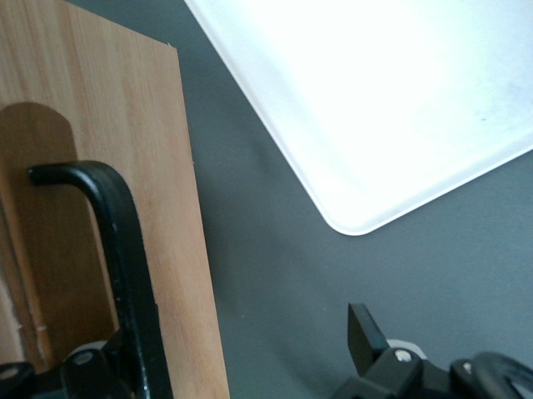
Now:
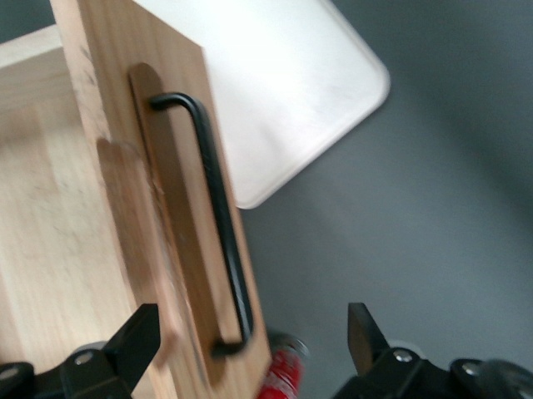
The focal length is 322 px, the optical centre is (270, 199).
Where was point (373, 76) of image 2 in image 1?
out of view
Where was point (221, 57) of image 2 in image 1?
[346, 26]
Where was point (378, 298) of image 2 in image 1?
hidden
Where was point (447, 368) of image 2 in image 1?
on the gripper
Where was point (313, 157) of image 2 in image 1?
[458, 179]
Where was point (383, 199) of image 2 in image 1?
out of view
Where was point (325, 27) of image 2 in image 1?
out of view
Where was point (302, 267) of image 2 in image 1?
[411, 314]
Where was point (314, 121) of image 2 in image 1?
[470, 131]
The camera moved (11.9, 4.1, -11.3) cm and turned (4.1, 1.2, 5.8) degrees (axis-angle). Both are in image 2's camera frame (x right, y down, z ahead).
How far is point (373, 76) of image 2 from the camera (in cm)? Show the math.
Same point in image 1: out of view, so can't triangulate
Depth by eye ≈ 39.1 cm
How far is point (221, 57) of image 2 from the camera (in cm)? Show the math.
Same point in image 1: (346, 26)
Lens distortion: small
Corrected for the turn = (346, 26) rotated by (-4.1, -1.2, -5.8) degrees = (320, 49)
Parallax in x = 320 - 221 = 99 px
Pixels from centre = 320 - 270 = 50 px
Depth = (focal length * move right - pixels from centre * move ahead) / parallax = (322 * 11.9 - 50 * (-11.3)) / 99 = (3831.8 - (-565)) / 99 = 4396.8 / 99 = 44.4 cm
